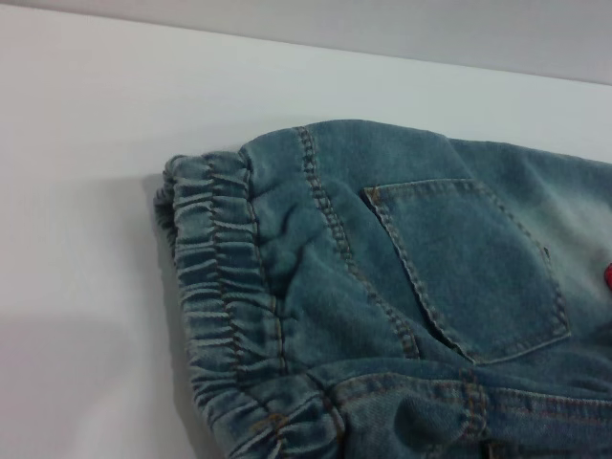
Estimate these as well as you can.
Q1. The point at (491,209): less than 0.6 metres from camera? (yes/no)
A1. Yes

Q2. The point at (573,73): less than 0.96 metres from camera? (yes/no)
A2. Yes

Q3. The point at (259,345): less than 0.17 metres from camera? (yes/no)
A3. No

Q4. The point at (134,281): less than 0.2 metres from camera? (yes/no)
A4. No

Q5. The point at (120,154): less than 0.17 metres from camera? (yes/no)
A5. No

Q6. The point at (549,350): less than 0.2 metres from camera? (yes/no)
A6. No

